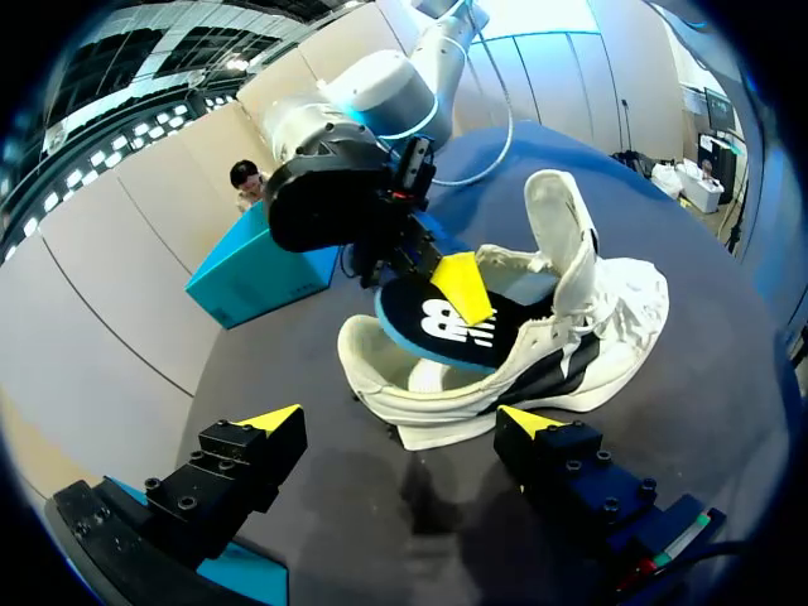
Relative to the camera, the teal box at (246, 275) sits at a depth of 16in.
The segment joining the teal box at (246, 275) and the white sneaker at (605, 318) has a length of 19in.
